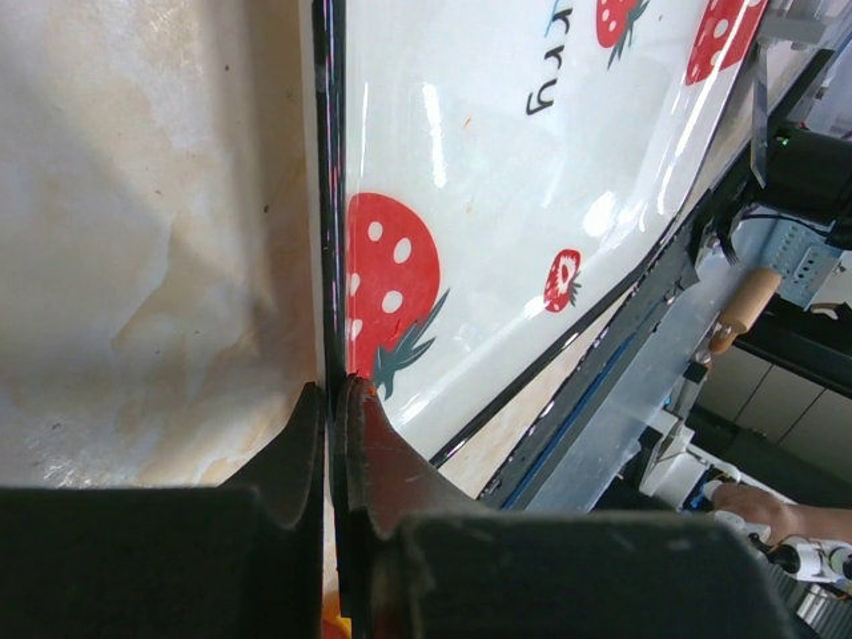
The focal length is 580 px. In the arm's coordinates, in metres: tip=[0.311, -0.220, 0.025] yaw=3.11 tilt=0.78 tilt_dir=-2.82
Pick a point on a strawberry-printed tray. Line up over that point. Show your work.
Strawberry-printed tray: pixel (533, 109)
Where the gripper would land: (305, 367)
Error right in the picture ~ 0.089 m
Error up in the picture ~ 0.053 m
Picture right, in the arm's axes = (cos(yaw), sin(yaw)) = (cos(3.11), sin(3.11)) = (-1.000, 0.032)
Picture up, in the arm's axes = (-sin(yaw), cos(yaw)) = (-0.032, -1.000)
Move = error right * picture right + error up * picture up = 0.089 * (-1.000, 0.032) + 0.053 * (-0.032, -1.000) = (-0.091, -0.050) m
Target = tip + move = (0.311, -0.220) + (-0.091, -0.050) = (0.220, -0.270) m
Length of the move = sqrt((-0.091)**2 + (-0.050)**2) = 0.104 m
Lined up already (within 0.02 m)? 0.104 >= 0.02, so no
